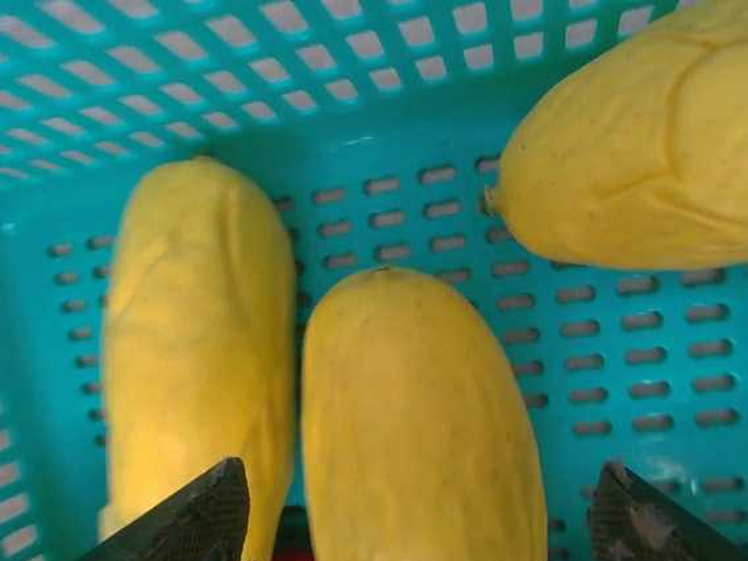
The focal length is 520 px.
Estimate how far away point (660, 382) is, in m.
0.133
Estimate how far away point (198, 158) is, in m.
0.128
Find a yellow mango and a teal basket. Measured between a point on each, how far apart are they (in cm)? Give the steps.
Yellow mango: pixel (426, 493), depth: about 9.9 cm
Teal basket: pixel (370, 112), depth: about 12.9 cm
Offset in the image plane: about 8.5 cm
Depth offset = 12.9 - 9.9 = 3.0 cm
Total distance = sqrt(offset in the image plane^2 + depth offset^2) = sqrt(8.5^2 + 3.0^2) = 9.0 cm
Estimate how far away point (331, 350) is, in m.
0.112
